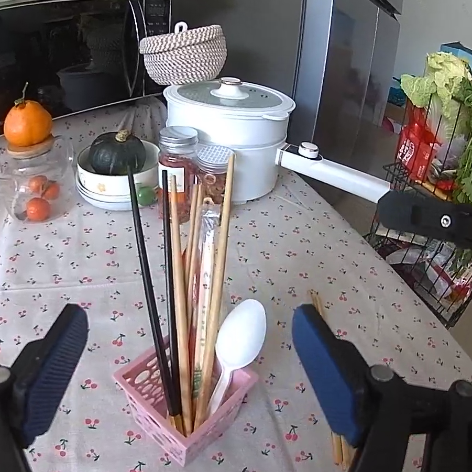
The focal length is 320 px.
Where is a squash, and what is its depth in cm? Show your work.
Pixel: (113, 152)
Edges: (88, 158), (145, 148)
Span in the image = sqrt((145 - 88)**2 + (158 - 148)**2) = 58 px
True span ~ 9.9 cm
Depth = focal length * true span / span in the image = 320 * 9.9 / 58 = 54.6 cm
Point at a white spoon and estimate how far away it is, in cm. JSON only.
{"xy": [239, 343], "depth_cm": 21.0}
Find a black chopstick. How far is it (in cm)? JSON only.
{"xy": [172, 395], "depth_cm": 22.5}
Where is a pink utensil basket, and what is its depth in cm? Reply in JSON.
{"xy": [140, 379], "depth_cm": 23.1}
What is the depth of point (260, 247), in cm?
48.6
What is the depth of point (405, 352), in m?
0.316
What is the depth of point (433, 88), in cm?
36.6
